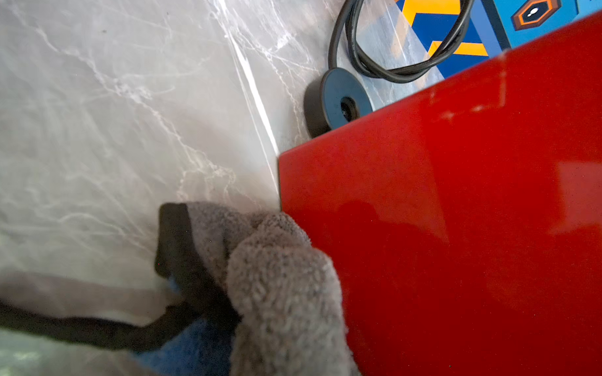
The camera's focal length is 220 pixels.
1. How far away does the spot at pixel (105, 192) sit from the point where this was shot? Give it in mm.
That's 85 mm.
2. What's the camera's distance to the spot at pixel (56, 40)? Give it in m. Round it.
It's roughly 0.08 m from the lens.
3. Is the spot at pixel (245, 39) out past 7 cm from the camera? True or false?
True
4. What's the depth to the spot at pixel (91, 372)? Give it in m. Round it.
The depth is 0.08 m.
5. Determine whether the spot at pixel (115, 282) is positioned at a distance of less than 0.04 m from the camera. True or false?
False
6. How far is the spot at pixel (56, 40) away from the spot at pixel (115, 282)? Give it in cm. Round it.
The distance is about 9 cm.
